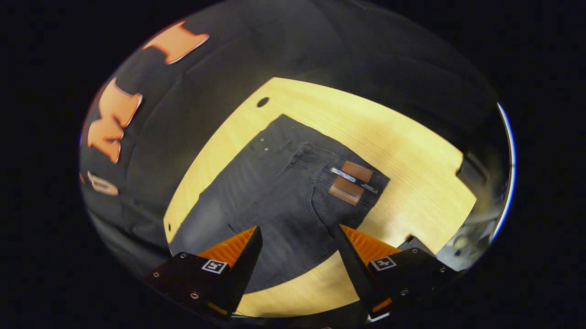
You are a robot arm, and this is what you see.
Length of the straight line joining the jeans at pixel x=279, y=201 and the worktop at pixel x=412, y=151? Measured point to point, the jeans at pixel x=279, y=201 and the worktop at pixel x=412, y=151 are 26.4 cm apart.
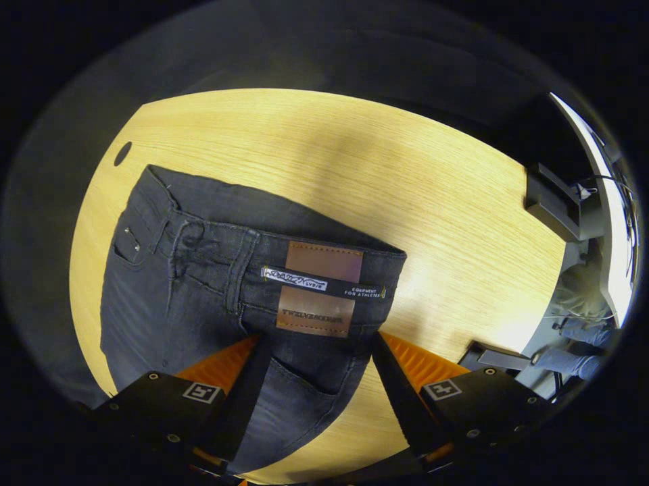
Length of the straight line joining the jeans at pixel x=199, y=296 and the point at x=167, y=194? Measured point to point, the jeans at pixel x=199, y=296 and the point at x=167, y=194 are 12.9 cm apart.
